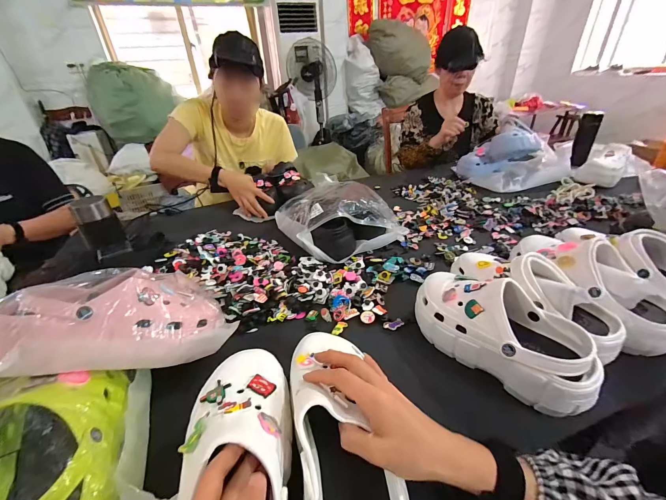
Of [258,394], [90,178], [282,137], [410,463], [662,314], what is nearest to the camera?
[410,463]

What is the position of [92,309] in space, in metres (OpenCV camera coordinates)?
(-0.299, 0.074, 0.366)

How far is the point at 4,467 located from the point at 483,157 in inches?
51.03

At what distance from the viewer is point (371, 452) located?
0.843 feet

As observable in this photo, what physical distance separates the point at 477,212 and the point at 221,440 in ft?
2.757

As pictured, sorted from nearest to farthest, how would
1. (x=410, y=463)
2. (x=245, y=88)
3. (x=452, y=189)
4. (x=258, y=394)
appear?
(x=410, y=463), (x=258, y=394), (x=245, y=88), (x=452, y=189)

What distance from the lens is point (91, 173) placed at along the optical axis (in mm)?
1966

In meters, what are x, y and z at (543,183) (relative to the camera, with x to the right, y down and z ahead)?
(0.711, -0.223, 0.994)

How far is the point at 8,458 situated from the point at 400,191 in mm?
997

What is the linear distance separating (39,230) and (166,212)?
394mm

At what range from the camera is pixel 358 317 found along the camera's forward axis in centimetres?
52.8

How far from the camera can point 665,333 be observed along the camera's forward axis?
1.311ft

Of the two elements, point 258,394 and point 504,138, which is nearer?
point 258,394

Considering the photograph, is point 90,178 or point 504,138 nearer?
point 504,138

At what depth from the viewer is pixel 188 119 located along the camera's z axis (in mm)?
954

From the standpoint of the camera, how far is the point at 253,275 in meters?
0.634

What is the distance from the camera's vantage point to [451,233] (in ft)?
2.528

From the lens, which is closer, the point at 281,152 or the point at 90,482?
the point at 90,482

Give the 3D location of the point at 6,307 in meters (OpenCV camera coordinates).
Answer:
(-0.368, 0.065, 0.332)

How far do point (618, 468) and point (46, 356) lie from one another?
0.581 meters

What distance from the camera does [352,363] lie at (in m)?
0.332

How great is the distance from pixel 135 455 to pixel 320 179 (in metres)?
0.740

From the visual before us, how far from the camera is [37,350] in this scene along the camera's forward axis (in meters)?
0.333
